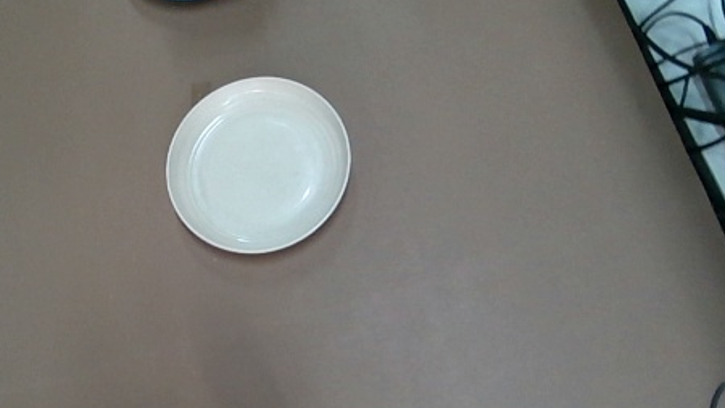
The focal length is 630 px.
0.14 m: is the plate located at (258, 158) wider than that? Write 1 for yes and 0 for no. 1
